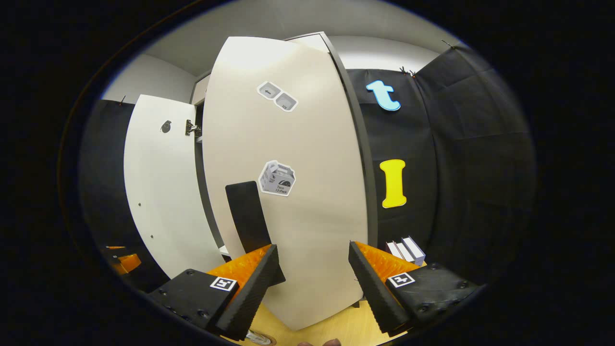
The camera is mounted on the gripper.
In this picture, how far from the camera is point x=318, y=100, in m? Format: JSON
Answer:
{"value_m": 0.280}
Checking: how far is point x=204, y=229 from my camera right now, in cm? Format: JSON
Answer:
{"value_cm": 38.9}
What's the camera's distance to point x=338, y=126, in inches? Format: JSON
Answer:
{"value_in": 11.1}
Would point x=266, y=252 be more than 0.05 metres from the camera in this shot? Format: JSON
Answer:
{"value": true}
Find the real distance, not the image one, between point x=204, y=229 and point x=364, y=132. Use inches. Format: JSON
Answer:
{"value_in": 21.6}
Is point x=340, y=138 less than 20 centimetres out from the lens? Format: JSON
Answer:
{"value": false}
